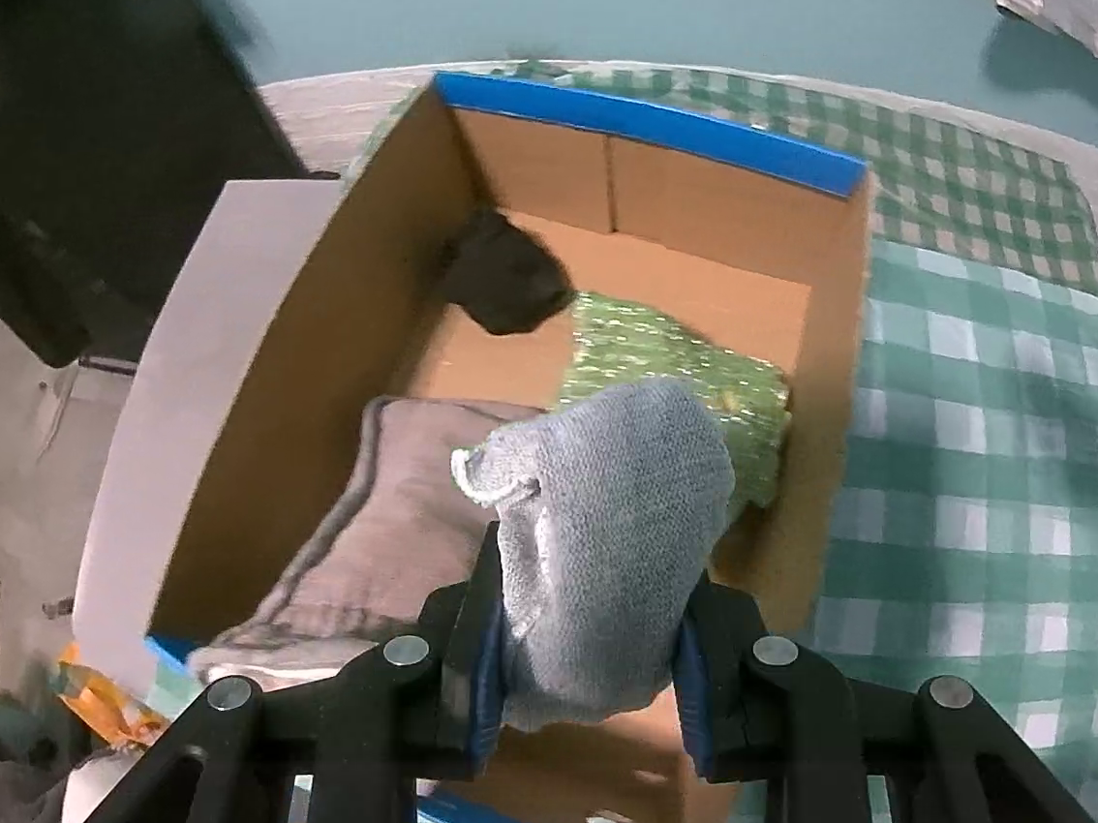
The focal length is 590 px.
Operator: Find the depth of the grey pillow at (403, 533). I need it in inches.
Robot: 7
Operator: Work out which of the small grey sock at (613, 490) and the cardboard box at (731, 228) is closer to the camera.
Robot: small grey sock
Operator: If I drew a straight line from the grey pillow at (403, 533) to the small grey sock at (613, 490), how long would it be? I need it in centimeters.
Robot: 11
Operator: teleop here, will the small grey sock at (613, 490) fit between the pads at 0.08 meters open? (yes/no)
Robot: yes
